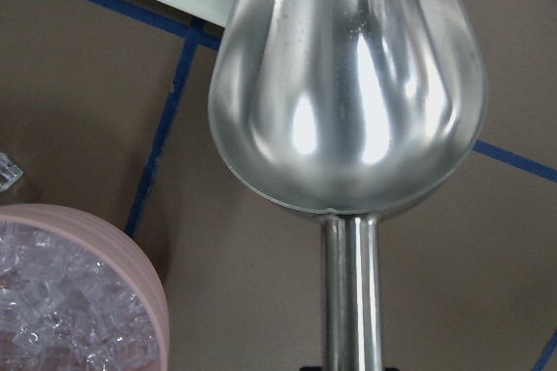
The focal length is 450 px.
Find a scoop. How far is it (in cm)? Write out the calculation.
Position in the image: (347, 91)
Endpoints: (208, 105), (450, 173)
Span in pixels = √((450 - 208)² + (173 - 105)²) = 251 px
Physical span ≈ 8.9 cm
Distance from the camera = focal length × physical span / span in pixels = 450 × 8.9 / 251 = 16.0 cm
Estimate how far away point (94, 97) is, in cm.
34.4
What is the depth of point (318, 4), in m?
0.165
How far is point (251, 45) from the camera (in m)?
0.169
